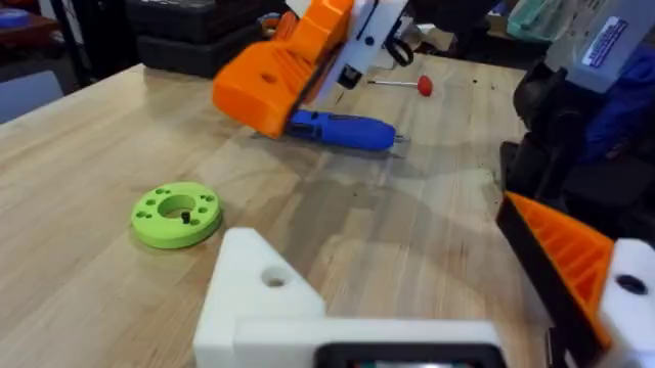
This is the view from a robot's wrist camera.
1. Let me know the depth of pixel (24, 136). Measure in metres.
Close to 0.517 m.
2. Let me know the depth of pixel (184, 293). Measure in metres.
Close to 0.329 m.
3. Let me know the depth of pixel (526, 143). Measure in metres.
Close to 0.444 m.
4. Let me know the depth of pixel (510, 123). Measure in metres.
Close to 0.637 m.
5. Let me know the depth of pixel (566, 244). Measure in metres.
Close to 0.168 m.
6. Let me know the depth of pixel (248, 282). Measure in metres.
Close to 0.129 m.
